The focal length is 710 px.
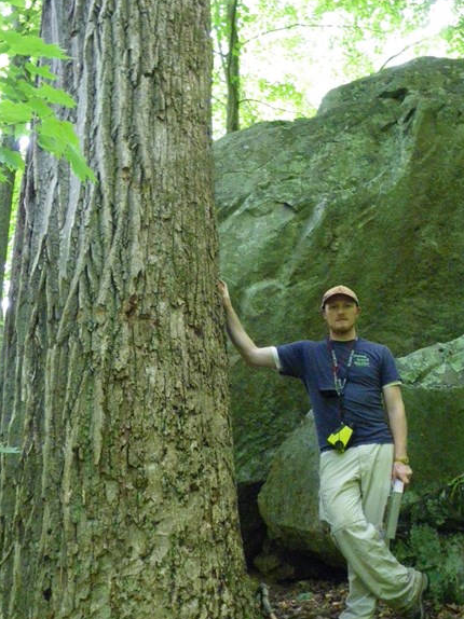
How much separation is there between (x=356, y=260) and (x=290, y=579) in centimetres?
275

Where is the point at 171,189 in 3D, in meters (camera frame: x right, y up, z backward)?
(-0.30, 0.58, -3.49)

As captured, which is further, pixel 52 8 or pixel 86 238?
pixel 52 8

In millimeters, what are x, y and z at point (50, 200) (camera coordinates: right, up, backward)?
(-881, 528, -3460)

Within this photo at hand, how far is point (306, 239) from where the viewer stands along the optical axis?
6.29m

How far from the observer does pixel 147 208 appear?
338 centimetres

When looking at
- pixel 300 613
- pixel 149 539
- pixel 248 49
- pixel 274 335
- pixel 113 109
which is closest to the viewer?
pixel 149 539

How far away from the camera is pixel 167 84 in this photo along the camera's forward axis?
3.67 m

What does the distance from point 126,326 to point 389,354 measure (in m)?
2.22

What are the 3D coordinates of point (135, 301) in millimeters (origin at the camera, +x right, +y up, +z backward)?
(-436, 35, -3200)

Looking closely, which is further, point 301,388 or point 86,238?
point 301,388

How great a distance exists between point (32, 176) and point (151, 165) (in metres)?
0.63

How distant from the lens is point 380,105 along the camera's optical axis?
6937 millimetres

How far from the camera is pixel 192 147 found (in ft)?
12.0

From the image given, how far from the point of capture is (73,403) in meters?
3.04

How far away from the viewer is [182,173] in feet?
11.7

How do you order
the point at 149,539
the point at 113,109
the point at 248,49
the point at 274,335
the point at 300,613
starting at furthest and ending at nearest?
1. the point at 248,49
2. the point at 274,335
3. the point at 300,613
4. the point at 113,109
5. the point at 149,539

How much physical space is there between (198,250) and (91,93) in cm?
94

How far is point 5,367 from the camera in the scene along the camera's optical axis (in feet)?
10.9

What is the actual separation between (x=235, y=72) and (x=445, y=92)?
4.84m

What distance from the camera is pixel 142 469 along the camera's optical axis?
298cm

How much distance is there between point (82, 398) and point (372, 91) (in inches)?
205

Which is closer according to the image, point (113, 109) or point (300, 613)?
point (113, 109)
